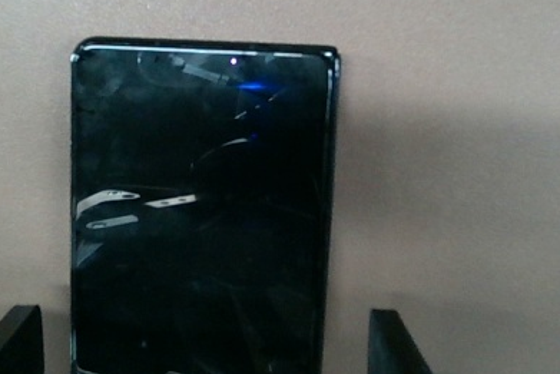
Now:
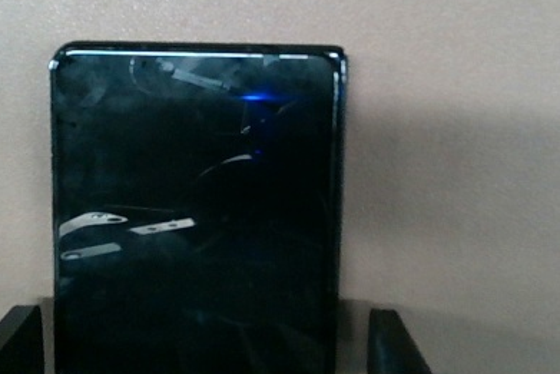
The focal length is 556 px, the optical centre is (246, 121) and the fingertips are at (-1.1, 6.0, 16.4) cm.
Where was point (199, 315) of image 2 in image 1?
[198, 285]
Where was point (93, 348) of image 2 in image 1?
[102, 323]
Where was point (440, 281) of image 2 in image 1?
[421, 261]
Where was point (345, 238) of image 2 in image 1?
[335, 220]
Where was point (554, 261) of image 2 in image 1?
[523, 244]
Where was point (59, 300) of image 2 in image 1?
[76, 270]
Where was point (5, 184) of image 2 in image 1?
[25, 165]
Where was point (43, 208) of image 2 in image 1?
[61, 188]
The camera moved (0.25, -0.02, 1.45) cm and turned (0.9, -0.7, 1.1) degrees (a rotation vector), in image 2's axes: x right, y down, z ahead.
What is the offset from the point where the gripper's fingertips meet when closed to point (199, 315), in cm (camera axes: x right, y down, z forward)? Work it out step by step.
In image 1: (198, 285)
Lens distortion: small
Without the rotation = (198, 285) rotated by (-0.9, 0.7, -1.1) degrees = (208, 295)
Disparity in y = 295 − 315 = -20 px
Pixels from centre = 295 − 121 = 174 px
Depth = (focal length × move down − pixels from centre × move ahead) / disparity = (556 × (-0.02) − 174 × 1.45) / (-20) = (-11.12 − 252.3) / (-20) = -263.42 / (-20) = 13.2 cm
Right of the camera = (x − centre x) × depth / focal length = (199 − 246) × 13.2 / 556 = -1.1 cm
Down from the camera = (y − centre y) × depth / focal length = (315 − 121) × 13.2 / 556 = 4.6 cm
From the fingertips = (right, down, depth) − fingertips = (-1.1, 4.6, 13.2) − (-1.1, 6.0, 16.4) = (0.0, -1.4, -3.2) cm
Would the fingertips close on that exact spot? maybe
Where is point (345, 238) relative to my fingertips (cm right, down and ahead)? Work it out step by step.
In image 1: (335, 220)
Lens distortion: small
Without the rotation = (335, 220) rotated by (-0.9, 0.7, -1.1) degrees = (344, 227)
Disparity in y = 227 − 238 = -11 px
Pixels from centre = 227 − 121 = 106 px
Depth = (focal length × move down − pixels from centre × move ahead) / disparity = (556 × (-0.02) − 106 × 1.45) / (-11) = (-11.12 − 153.7) / (-11) = -164.82 / (-11) = 15.0 cm
Right of the camera = (x − centre x) × depth / focal length = (345 − 246) × 15.0 / 556 = 2.7 cm
Down from the camera = (y − centre y) × depth / focal length = (238 − 121) × 15.0 / 556 = 3.2 cm
From the fingertips = (right, down, depth) − fingertips = (2.7, 3.2, 15.0) − (-1.1, 6.0, 16.4) = (3.8, -2.8, -1.4) cm
Would the fingertips close on that exact spot? no
